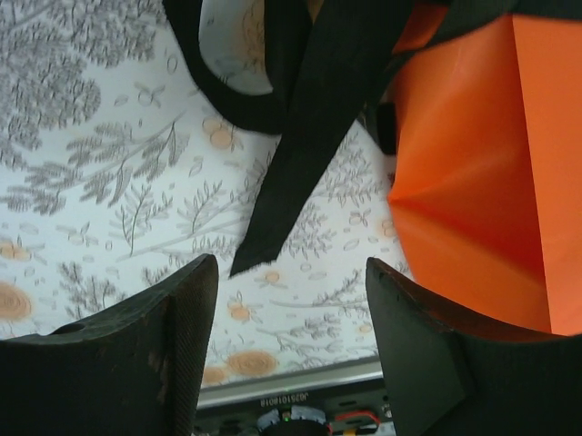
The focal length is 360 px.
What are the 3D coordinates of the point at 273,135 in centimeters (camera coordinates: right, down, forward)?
(-0.7, -3.9, 16.8)

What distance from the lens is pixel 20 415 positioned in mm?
48

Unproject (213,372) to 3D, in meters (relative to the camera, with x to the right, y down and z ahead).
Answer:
(-0.062, 0.128, 0.295)

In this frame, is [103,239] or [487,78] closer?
[487,78]

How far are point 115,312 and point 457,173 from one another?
13.8cm

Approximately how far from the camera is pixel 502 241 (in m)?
0.141

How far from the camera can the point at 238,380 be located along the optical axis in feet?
0.997

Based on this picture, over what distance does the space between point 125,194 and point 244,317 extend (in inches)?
4.67

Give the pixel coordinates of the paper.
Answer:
(482, 182)

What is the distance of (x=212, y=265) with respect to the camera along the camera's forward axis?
145 millimetres

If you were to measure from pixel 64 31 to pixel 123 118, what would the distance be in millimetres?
38

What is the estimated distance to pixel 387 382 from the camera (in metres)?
0.114

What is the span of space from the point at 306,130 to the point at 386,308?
8.3 centimetres

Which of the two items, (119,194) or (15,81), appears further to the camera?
(119,194)

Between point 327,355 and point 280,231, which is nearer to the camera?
point 280,231

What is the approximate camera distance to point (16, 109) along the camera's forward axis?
0.512 feet

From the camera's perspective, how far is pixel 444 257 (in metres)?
0.174

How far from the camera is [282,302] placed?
24.3 centimetres
